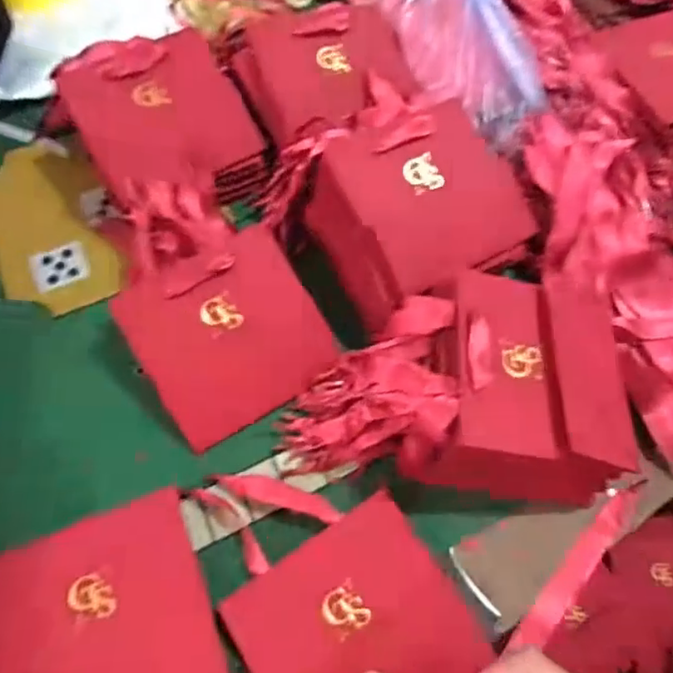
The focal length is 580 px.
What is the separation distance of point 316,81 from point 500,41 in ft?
0.579

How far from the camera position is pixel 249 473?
46.8 cm

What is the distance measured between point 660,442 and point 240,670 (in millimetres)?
350

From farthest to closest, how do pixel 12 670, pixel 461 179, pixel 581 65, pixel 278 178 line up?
pixel 581 65
pixel 278 178
pixel 461 179
pixel 12 670

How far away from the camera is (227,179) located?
54.9 cm

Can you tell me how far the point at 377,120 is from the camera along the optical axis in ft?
1.710

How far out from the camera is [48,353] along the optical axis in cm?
51.9

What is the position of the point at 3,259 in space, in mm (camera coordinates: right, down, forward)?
(-302, -71, 548)

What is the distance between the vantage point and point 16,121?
0.625m

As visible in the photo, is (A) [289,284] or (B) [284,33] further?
(B) [284,33]

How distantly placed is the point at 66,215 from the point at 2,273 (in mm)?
78

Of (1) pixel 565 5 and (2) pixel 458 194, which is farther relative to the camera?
(1) pixel 565 5

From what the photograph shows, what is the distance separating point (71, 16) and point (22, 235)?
0.308 m

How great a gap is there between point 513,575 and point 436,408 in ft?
0.474

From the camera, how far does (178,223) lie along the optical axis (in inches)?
20.41

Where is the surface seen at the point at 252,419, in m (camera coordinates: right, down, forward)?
(-0.068, 0.067, 0.480)

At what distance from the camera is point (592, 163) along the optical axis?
0.500 metres

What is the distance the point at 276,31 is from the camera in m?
0.548

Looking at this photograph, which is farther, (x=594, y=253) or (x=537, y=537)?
(x=594, y=253)

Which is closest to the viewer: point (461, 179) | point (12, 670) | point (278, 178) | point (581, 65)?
point (12, 670)

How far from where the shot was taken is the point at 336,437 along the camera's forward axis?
0.444m

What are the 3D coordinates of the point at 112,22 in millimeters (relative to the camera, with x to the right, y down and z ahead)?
(-269, -380, 710)

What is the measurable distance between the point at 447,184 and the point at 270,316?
0.614 ft
